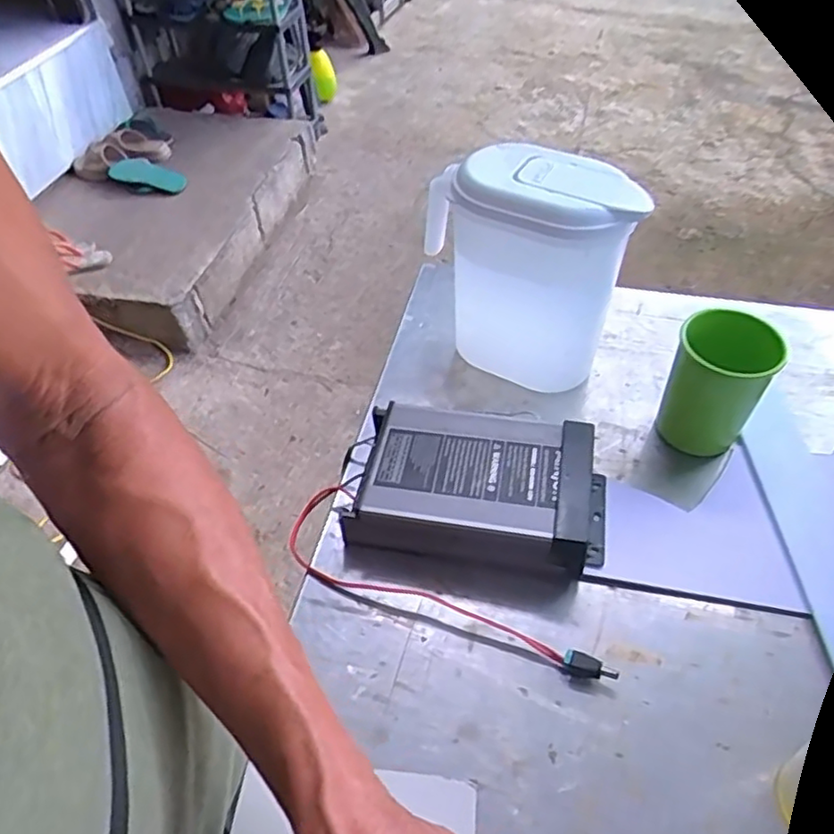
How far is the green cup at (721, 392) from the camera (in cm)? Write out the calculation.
Edges: (742, 311), (701, 457)
Actual size ≈ 12.1 cm
Size in the image = sqrt((742 - 701)^2 + (457 - 311)^2) = 152 px
Focal length ≈ 660 px
Depth = focal length * actual size / size in the image = 660 * 12.1 / 152 = 52.5 cm
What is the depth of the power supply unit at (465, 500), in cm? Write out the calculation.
Edges: (340, 513), (589, 542)
Actual size ≈ 19.1 cm
Size in the image = sqrt((589 - 340)^2 + (542 - 513)^2) = 251 px
Depth = focal length * actual size / size in the image = 660 * 19.1 / 251 = 50.2 cm
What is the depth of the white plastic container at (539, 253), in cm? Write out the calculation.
Edges: (564, 151), (479, 370)
Actual size ≈ 19.7 cm
Size in the image = sqrt((564 - 479)^2 + (370 - 151)^2) = 235 px
Depth = focal length * actual size / size in the image = 660 * 19.7 / 235 = 55.3 cm
